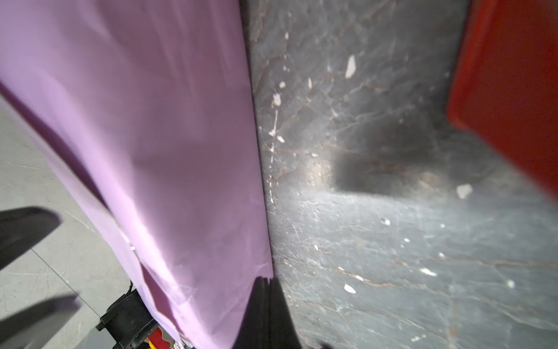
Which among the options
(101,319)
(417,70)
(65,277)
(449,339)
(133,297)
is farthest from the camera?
(65,277)

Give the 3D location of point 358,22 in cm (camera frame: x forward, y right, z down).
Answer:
(6.8, 3.2, -5.0)

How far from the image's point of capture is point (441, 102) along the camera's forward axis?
6.6 centimetres

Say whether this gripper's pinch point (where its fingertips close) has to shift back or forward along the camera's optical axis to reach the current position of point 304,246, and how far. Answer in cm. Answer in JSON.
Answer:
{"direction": "forward", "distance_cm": 5.1}

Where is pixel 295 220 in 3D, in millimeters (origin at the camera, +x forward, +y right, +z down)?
(137, 19, 30)

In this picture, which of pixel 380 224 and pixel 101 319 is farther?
pixel 101 319

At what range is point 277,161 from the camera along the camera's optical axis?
12.1cm

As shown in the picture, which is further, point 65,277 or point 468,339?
point 65,277

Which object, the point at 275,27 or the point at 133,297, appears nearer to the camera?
the point at 275,27

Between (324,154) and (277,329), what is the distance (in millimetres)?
72

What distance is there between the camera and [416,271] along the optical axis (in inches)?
4.04

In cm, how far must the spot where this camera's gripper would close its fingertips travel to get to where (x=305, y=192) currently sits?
5.3

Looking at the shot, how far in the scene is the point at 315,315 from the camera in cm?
18.6

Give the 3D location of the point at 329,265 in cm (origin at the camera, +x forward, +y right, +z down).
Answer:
(14.0, 4.5, 6.1)

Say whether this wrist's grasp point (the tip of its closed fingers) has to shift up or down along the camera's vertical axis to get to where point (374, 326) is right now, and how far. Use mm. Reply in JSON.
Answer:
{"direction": "down", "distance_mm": 54}

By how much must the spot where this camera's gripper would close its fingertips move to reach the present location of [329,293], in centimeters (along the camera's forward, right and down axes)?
(6.2, 5.1, 3.9)

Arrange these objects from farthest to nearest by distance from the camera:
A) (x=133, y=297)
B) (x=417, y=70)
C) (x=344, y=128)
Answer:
(x=133, y=297), (x=344, y=128), (x=417, y=70)

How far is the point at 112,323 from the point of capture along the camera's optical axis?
0.35m

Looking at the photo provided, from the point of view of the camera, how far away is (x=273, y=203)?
14.2cm

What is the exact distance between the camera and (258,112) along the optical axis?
0.363 ft

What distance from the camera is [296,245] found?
15.0 centimetres

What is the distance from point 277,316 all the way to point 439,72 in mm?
94

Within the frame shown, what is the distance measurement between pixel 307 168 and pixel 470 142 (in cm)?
6.5

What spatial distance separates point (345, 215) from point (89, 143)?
114 mm

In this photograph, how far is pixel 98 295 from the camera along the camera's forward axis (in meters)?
0.60

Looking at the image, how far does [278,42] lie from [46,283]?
79.9 cm

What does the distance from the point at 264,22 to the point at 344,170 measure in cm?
7.4
